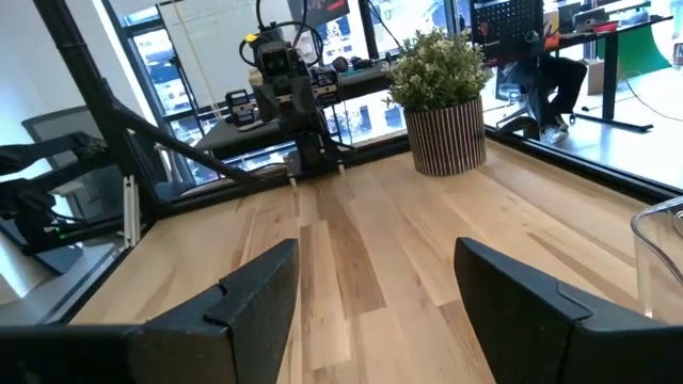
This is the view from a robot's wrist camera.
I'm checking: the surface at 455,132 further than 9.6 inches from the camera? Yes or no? Yes.
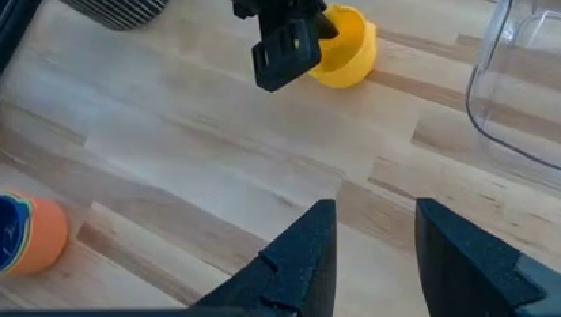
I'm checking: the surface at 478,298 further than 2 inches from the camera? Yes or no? Yes.
